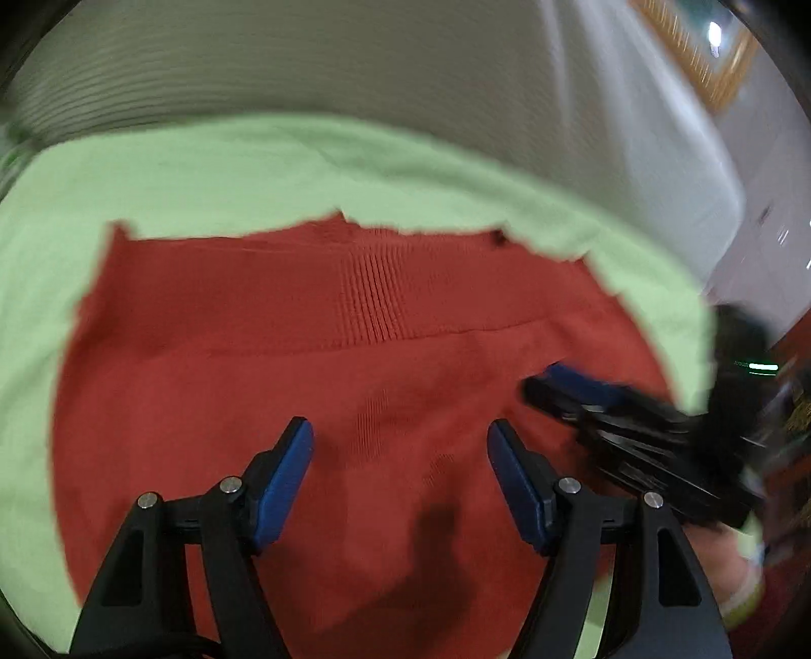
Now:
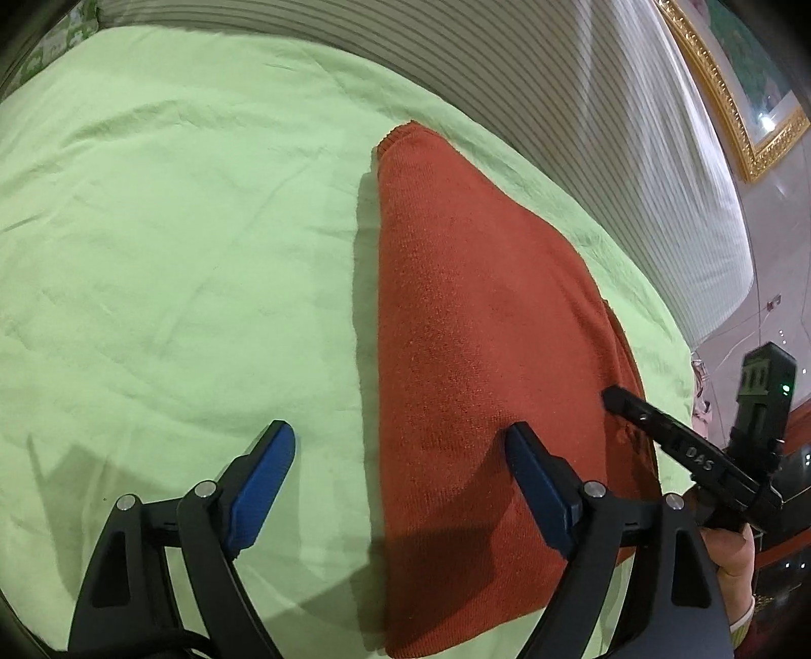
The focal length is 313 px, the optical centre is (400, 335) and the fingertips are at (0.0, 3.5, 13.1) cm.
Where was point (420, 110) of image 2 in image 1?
[416, 164]
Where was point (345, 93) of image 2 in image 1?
[337, 167]
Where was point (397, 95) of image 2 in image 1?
[389, 154]
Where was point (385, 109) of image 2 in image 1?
[382, 175]
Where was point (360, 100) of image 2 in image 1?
[354, 172]
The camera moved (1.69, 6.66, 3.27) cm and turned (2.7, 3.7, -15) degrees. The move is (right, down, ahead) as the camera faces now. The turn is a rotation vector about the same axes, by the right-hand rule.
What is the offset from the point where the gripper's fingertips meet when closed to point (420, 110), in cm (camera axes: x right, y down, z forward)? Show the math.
Same point in image 1: (416, 164)
Lens distortion: too large to triangulate
Estimated depth ≈ 23.0 cm
Right of the camera ≈ 1.9 cm
Down from the camera ≈ -20.4 cm
Offset = (right, down, depth) - fingertips = (1.9, -20.4, 23.0) - (0.0, 3.5, 13.1) = (1.9, -23.9, 9.9) cm
Between the fingers? no
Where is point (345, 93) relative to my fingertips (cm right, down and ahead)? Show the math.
Same point in image 1: (337, 167)
Lens distortion: too large to triangulate
Estimated depth ≈ 20.6 cm
Right of the camera ≈ -4.7 cm
Down from the camera ≈ -20.9 cm
Offset = (right, down, depth) - fingertips = (-4.7, -20.9, 20.6) - (0.0, 3.5, 13.1) = (-4.7, -24.4, 7.5) cm
Between the fingers? no
